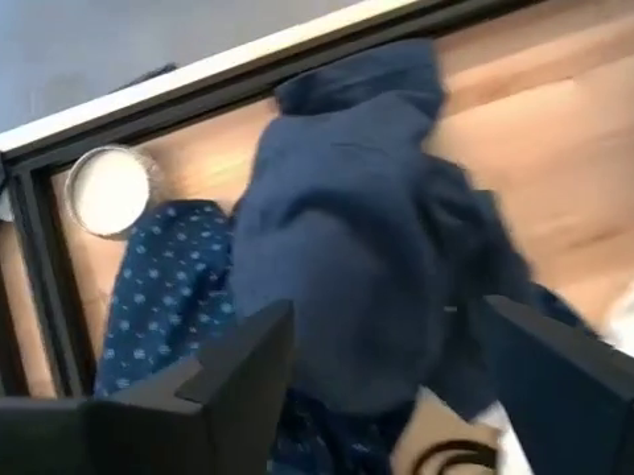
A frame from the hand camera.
fingers to the cloth at (x=369, y=232) forward along the gripper's pointing direction (centimetres) = 10
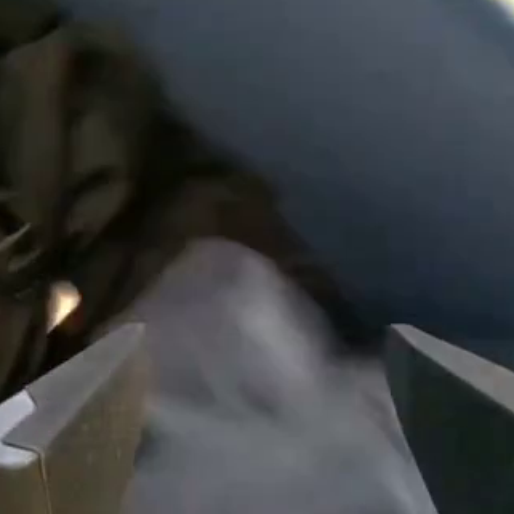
fingers to the garment at (x=7, y=103) forward along the gripper's pointing direction (centimetres) = 13
